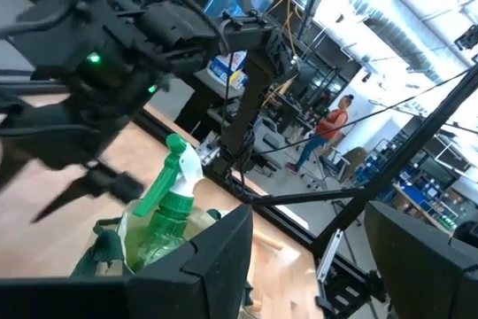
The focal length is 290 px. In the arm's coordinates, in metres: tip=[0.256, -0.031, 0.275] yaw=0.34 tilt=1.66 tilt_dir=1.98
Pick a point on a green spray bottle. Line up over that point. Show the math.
Green spray bottle: at (168, 198)
Going straight down, the gripper lands: below the picture
Offset right in the picture ≈ -0.057 m
Offset up in the picture ≈ 0.155 m
Picture right, in the arm's axes = (cos(yaw), sin(yaw)) = (cos(0.34), sin(0.34)) = (0.943, 0.333)
Picture up, in the arm's axes = (-sin(yaw), cos(yaw)) = (-0.333, 0.943)
Move = offset right × picture right + offset up × picture up = -0.057 × (0.943, 0.333) + 0.155 × (-0.333, 0.943) = (-0.105, 0.127) m
New position = tip + move = (0.256, -0.031) + (-0.105, 0.127) = (0.151, 0.096) m
Distance to move = √((-0.105)² + 0.127²) = 0.165 m
Lined up to begin with (within 0.02 m)? 0.165 ≥ 0.02, so no
